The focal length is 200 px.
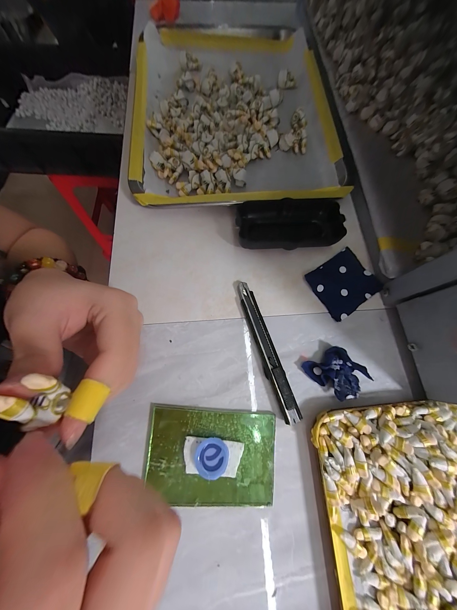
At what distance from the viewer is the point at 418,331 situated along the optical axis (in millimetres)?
177

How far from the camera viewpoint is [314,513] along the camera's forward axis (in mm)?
156

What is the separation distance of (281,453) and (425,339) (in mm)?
159

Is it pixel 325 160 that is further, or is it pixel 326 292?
pixel 325 160

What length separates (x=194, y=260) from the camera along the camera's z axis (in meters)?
0.218

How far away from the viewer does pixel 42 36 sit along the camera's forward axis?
592 millimetres

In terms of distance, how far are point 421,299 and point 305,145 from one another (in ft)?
0.757

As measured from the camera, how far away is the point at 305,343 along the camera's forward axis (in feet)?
0.641

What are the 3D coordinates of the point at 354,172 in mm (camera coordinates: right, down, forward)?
(146, -152, 228)

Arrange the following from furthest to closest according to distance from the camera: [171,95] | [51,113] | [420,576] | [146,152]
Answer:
1. [51,113]
2. [171,95]
3. [146,152]
4. [420,576]

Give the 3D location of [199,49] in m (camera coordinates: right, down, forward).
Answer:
(-0.044, -0.388, 0.300)

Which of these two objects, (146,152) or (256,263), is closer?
(256,263)

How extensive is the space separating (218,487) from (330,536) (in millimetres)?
92

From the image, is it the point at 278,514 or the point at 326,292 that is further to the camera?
the point at 326,292

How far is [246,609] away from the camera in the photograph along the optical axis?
0.139 metres

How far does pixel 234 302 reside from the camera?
0.674 ft

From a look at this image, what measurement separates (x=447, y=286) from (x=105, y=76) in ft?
3.450

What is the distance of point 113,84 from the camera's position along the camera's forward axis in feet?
2.067

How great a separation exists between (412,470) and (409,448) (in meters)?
0.014

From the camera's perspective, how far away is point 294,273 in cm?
21.4

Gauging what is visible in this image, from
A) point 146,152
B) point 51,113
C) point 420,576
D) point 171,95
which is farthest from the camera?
point 51,113

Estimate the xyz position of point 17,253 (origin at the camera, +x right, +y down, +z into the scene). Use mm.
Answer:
(-255, -62, 238)

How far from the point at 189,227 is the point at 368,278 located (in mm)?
209
